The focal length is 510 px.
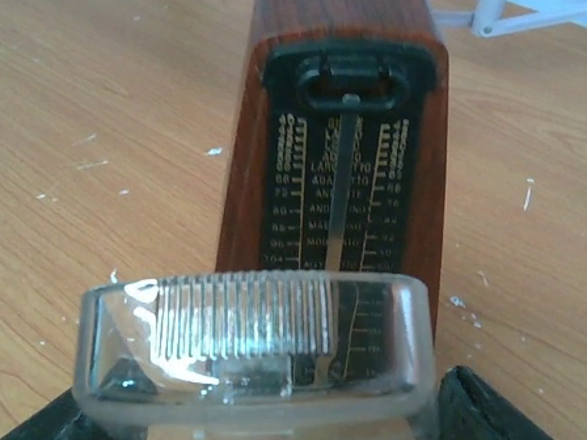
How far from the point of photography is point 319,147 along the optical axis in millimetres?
104

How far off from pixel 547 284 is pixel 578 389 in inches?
2.50

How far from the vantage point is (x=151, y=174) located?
0.352 meters

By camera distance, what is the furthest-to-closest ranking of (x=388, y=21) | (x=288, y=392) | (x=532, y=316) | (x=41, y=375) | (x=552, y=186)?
1. (x=552, y=186)
2. (x=532, y=316)
3. (x=41, y=375)
4. (x=388, y=21)
5. (x=288, y=392)

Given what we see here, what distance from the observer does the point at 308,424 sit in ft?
0.254

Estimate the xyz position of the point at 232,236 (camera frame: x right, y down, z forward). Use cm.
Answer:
(-1.4, 0.4, 11.5)

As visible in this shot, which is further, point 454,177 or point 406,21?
point 454,177

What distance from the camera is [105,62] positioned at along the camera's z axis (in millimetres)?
443

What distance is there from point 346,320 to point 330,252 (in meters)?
0.042

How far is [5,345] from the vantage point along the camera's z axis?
0.263 meters

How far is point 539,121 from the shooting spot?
1.337ft

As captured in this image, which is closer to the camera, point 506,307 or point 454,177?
point 506,307

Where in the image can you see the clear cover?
[256, 347]

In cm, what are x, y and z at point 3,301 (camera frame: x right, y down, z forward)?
(-16.1, 4.5, 28.0)

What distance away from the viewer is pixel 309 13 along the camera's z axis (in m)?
0.099

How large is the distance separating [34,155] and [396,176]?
0.329 m

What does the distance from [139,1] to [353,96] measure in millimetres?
502

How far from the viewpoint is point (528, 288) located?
0.299 m
